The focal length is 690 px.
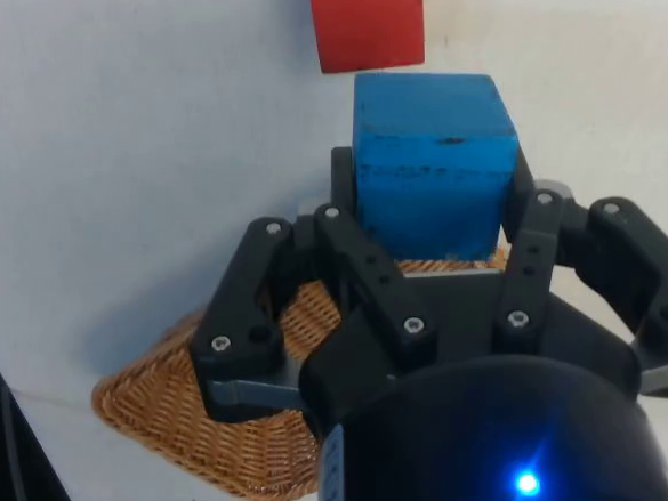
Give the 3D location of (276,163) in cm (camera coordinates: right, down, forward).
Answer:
(-3.4, -5.2, 42.0)

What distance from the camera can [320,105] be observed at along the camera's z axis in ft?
1.290

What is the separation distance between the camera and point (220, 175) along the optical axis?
0.425 metres

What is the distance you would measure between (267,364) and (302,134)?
0.897ft

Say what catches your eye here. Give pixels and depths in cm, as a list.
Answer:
- blue cube (432, 163): 18.9 cm

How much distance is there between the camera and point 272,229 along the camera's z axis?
0.185 metres

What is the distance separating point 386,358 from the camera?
13.7 centimetres

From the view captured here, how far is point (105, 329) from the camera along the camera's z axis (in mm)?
520

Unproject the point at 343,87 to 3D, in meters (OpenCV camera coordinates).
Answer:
(0.005, -0.090, 0.385)

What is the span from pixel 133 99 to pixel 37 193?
0.318ft

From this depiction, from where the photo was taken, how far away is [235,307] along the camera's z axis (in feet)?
0.521

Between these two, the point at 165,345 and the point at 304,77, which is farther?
the point at 165,345

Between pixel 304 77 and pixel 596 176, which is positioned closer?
pixel 304 77

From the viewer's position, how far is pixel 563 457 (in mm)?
103

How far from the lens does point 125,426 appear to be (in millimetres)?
489

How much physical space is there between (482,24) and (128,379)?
30.8cm

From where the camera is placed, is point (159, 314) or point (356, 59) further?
point (159, 314)

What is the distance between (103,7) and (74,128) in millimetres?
77
